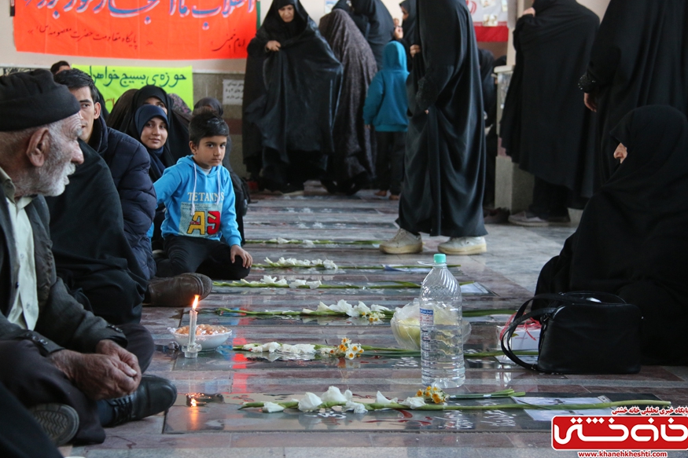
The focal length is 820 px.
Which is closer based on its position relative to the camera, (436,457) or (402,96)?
(436,457)

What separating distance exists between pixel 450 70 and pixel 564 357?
2666 mm

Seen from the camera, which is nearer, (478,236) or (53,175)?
(53,175)

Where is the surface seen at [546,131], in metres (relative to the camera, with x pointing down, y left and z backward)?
(-0.80, -1.65, -6.65)

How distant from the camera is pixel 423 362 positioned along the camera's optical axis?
2.63 meters

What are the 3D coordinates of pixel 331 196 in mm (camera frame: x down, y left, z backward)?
(-375, 143, -9249)

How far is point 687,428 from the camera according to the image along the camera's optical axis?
7.26 feet

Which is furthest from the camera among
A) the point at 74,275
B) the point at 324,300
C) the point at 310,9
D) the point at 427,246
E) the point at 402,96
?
the point at 310,9

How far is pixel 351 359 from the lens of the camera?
2878 mm

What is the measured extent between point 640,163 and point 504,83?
4.51 metres

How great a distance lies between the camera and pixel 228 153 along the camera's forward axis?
5616 millimetres

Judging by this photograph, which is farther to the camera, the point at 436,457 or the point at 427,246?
the point at 427,246

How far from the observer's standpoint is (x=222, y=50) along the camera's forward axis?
10152 millimetres

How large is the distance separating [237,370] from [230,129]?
24.3 feet

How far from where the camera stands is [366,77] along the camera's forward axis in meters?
9.30

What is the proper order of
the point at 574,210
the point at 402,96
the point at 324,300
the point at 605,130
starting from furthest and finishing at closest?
the point at 402,96, the point at 574,210, the point at 605,130, the point at 324,300

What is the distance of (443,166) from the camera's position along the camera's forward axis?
5.16m

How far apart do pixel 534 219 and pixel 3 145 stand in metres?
5.40

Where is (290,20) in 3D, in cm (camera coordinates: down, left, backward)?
(-224, 57, -871)

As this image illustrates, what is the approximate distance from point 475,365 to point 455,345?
9.0 inches

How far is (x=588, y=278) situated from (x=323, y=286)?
1.47 metres

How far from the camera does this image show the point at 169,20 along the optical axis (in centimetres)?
1007

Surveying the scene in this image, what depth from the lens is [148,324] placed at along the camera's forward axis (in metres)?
3.34
